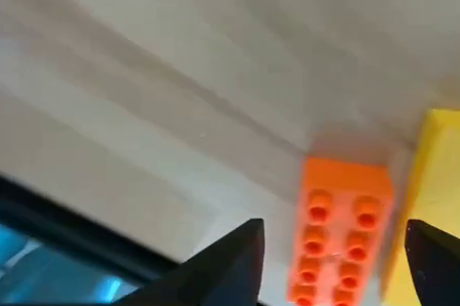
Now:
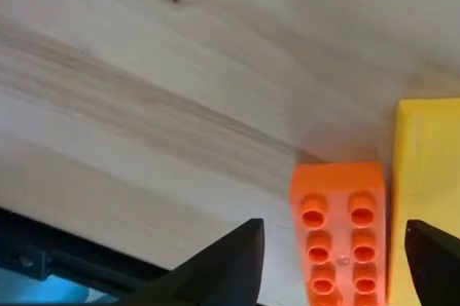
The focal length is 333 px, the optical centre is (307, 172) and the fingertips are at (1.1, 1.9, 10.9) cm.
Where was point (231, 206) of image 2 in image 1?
[210, 187]
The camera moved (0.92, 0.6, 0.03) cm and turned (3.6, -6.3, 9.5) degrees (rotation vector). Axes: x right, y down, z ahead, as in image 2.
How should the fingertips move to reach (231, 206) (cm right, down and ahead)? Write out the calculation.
Same point in image 1: (210, 187)
Lens distortion: small
With the camera's turn undone = (210, 187) rotated by (-3.6, 6.3, -9.5) degrees = (253, 220)
Parallax in x = 253 - 231 = 22 px
Pixels from centre = 253 - 307 = -54 px
Depth = (focal length × move right - pixels from centre × move ahead) / parallax = (333 × 0.92 - (-54) × 0.03) / 22 = (306.36 - (-1.62)) / 22 = 307.98 / 22 = 14.0 cm
Right of the camera = (x - centre x) × depth / focal length = (231 - 307) × 14.0 / 333 = -3.2 cm
Down from the camera = (y - centre y) × depth / focal length = (206 - 172) × 14.0 / 333 = 1.4 cm
Offset = (right, down, depth) - fingertips = (-3.2, 1.4, 14.0) - (1.1, 1.9, 10.9) = (-4.3, -0.5, 3.1) cm
Is that point where the fingertips would close? no
